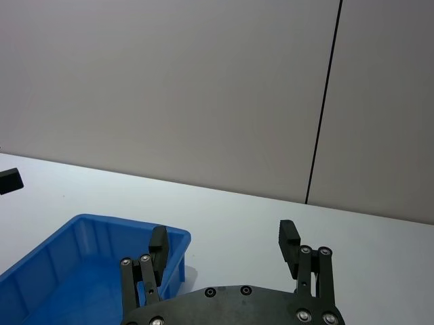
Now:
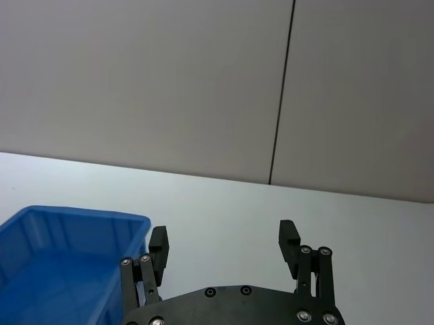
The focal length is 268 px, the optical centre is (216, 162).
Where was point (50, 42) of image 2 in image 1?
[103, 64]
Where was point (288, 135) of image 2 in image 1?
[326, 155]
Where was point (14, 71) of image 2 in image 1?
[70, 89]
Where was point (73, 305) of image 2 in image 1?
[116, 311]
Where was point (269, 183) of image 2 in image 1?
[306, 202]
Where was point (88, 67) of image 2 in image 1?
[135, 86]
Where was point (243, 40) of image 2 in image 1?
[283, 61]
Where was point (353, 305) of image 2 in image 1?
out of view
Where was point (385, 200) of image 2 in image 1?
[433, 227]
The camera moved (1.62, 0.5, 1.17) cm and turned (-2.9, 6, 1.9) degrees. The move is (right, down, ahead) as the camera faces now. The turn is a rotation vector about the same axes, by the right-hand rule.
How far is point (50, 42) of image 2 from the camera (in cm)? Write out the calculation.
Match in image 1: (103, 64)
Lens distortion: small
With the camera's turn undone = (103, 64) rotated by (2.9, -6, -1.9) degrees = (62, 47)
Parallax in x = 62 − 50 = 12 px
Pixels from centre = 62 − 216 = -154 px
Depth = (focal length × move right − pixels from centre × move ahead) ÷ parallax = (268 × 1.62 − (-154) × 1.17) ÷ 12 = (434.16 − (-180.18)) ÷ 12 = 614.34 ÷ 12 = 51.2 cm
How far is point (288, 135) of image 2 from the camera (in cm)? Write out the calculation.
Match in image 1: (326, 155)
Lens distortion: small
With the camera's turn undone = (326, 155) rotated by (2.9, -6, -1.9) degrees = (294, 139)
Parallax in x = 294 − 288 = 6 px, too small to triangulate
Estimated depth ≈ 52.3 cm
